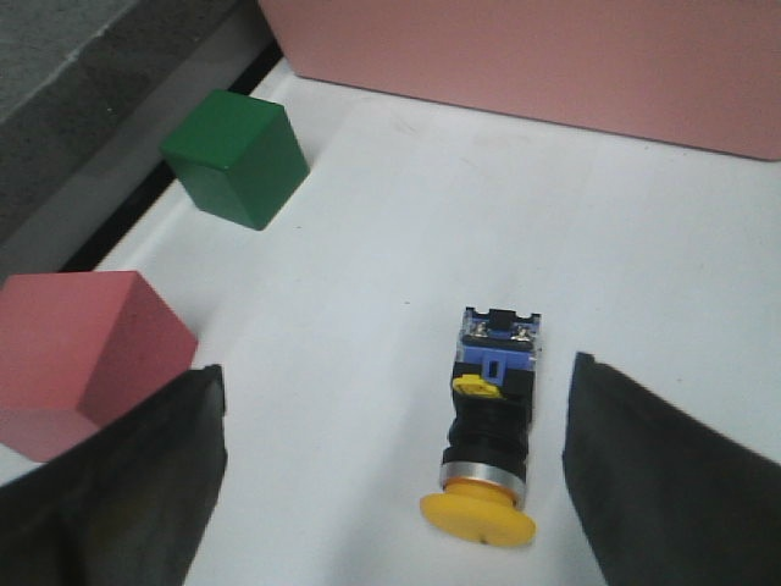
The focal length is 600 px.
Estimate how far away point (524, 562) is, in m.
0.209
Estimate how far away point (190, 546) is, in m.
0.097
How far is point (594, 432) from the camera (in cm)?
10.0
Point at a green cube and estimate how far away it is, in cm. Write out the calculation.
Location: (234, 155)
Edge pixels: (192, 111), (286, 200)
Size in pixels = √((286 − 192)² + (200 − 111)²) = 129 px
Physical size ≈ 6.6 cm
Depth = focal length × physical size ÷ size in pixels = 600 × 6.6 ÷ 129 = 30.7 cm
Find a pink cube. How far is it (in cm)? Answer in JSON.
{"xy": [90, 341], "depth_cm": 22.6}
